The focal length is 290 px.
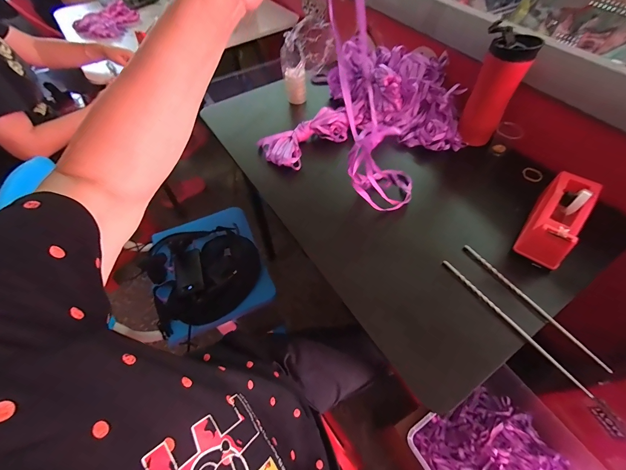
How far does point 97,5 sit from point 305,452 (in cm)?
205.6

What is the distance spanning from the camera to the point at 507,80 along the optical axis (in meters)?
0.524

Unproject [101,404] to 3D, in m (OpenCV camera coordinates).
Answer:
(-0.132, 0.106, 0.183)

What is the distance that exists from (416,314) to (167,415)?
38.5 centimetres

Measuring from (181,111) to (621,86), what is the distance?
815 mm

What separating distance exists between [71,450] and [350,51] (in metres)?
0.817

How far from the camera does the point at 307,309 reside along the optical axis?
3.699ft

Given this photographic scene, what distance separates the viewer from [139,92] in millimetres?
261

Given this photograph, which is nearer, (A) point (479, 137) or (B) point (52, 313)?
(B) point (52, 313)

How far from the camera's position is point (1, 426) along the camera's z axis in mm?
141

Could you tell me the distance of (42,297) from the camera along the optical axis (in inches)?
7.45

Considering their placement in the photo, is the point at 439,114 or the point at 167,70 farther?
the point at 439,114

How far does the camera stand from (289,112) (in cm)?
77.5

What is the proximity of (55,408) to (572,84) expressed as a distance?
0.957 metres

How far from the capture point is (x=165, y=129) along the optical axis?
0.950 ft

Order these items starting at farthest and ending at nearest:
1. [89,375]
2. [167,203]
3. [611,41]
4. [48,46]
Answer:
[167,203], [48,46], [611,41], [89,375]

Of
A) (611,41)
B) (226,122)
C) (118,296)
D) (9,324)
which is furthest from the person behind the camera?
(118,296)

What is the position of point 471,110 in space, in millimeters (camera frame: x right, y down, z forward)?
(315, -248, 581)

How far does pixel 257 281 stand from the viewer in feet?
2.679

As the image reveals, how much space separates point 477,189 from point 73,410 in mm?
810

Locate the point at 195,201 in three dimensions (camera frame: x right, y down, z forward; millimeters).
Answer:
(-656, -189, 1637)

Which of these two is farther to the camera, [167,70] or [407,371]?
[407,371]

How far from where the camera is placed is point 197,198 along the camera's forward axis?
1641 mm
